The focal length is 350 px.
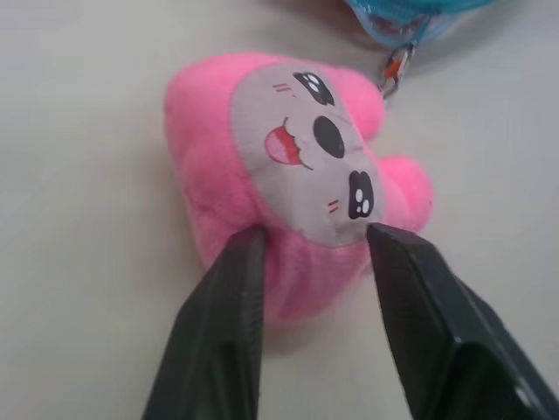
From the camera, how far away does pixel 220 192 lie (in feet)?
0.326

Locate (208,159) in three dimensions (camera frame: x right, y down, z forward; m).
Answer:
(-0.021, -0.015, 0.100)

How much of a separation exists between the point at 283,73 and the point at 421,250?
74 millimetres

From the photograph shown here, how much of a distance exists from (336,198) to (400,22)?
0.131m

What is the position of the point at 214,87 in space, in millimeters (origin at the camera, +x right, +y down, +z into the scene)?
(-20, -38, 106)

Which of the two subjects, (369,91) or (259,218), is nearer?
(259,218)

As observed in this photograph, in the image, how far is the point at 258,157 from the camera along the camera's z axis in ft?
0.318

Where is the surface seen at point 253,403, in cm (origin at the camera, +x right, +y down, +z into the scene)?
(-0.5, 4.0, 7.1)

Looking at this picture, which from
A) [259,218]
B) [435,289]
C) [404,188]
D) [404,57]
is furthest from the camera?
[404,57]

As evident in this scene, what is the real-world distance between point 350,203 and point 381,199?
0.63 inches

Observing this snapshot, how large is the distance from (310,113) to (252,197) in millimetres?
34

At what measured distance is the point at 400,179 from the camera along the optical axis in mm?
138

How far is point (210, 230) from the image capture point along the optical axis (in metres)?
0.106

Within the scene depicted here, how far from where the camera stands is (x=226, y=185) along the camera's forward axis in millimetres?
98

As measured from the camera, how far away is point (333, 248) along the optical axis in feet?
0.327

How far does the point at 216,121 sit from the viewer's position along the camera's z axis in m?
0.102

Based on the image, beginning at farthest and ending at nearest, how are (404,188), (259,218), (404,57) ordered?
1. (404,57)
2. (404,188)
3. (259,218)

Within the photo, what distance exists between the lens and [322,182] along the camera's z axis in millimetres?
100

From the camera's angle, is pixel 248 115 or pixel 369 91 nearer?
pixel 248 115

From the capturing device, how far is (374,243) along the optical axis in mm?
94

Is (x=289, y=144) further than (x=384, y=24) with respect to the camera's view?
No
